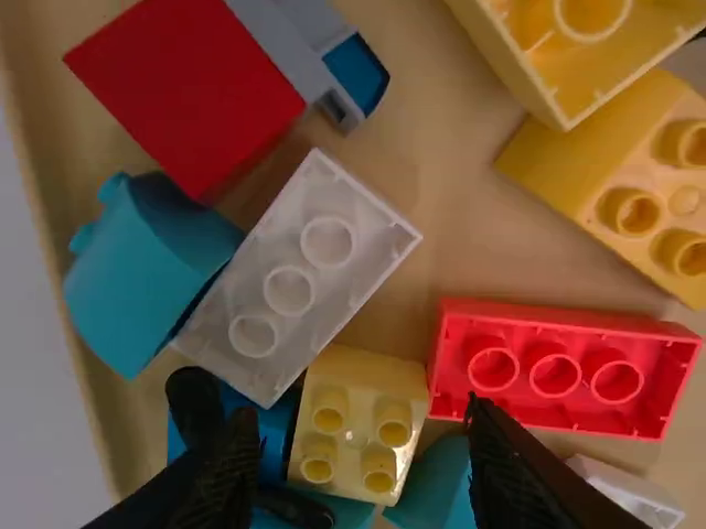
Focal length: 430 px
Q1. What's the camera's distance to the pale yellow four-stud brick at 360,425?
A1. 11.4 centimetres

Q2. Is the breadth of the white brick at 298,276 smaller than 5 centimetres?
A2. Yes

Q3. Tell me how wide the pale yellow four-stud brick at 360,425 is.
A3. 3.2 centimetres

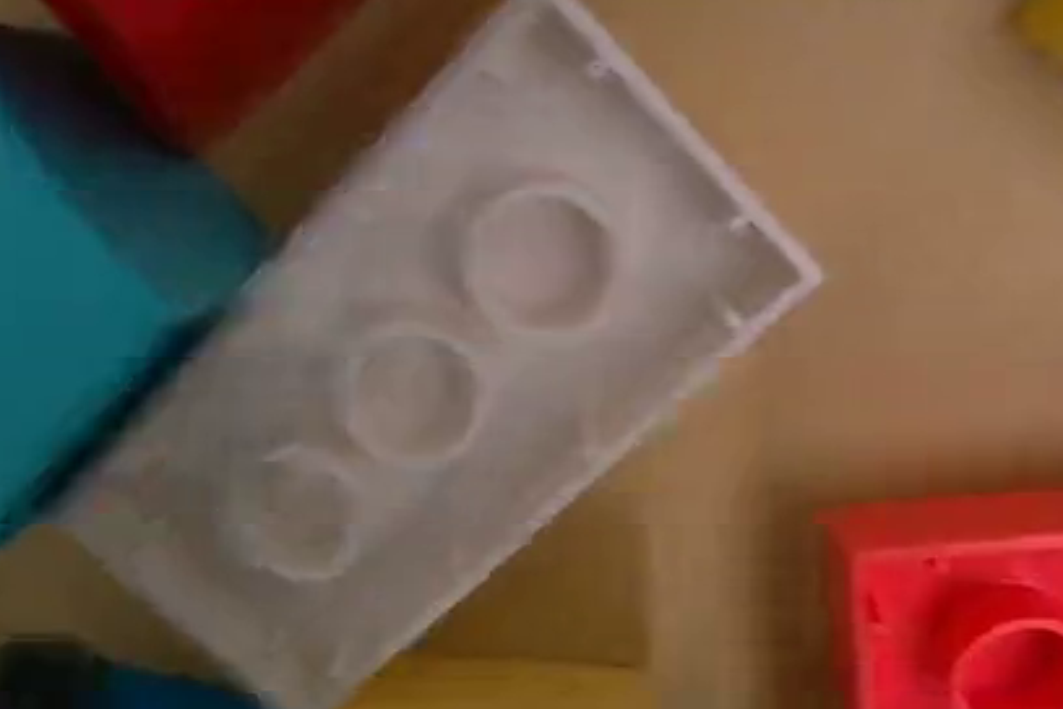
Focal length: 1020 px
Q4. What's the camera's distance to the long white block?
A4. 8.6 centimetres

Q5. Is the breadth of the long white block smaller than 8 centimetres?
A5. Yes

